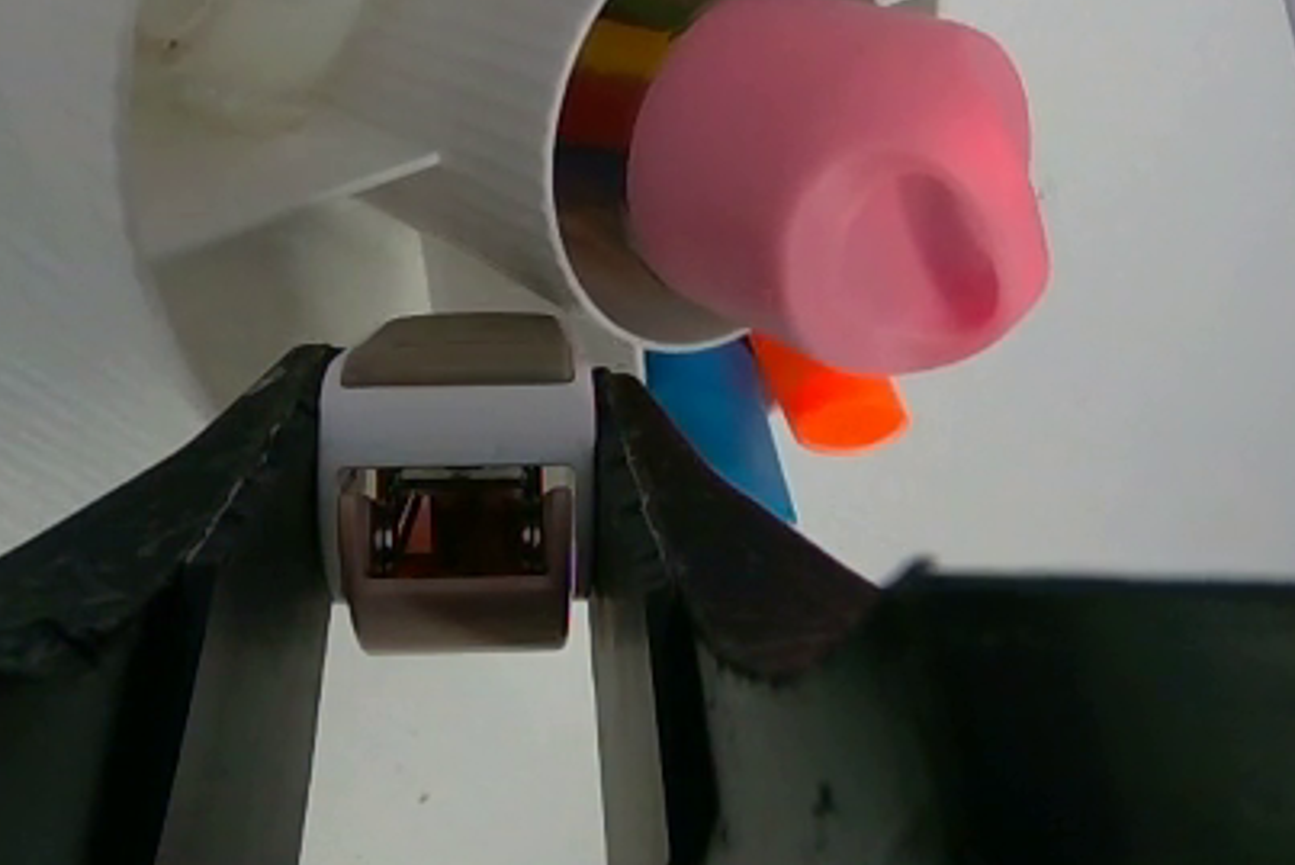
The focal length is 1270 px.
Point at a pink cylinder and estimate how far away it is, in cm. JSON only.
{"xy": [830, 191], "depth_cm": 13.2}
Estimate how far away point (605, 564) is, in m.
0.112
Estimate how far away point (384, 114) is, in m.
0.172
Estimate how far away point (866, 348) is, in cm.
14.3
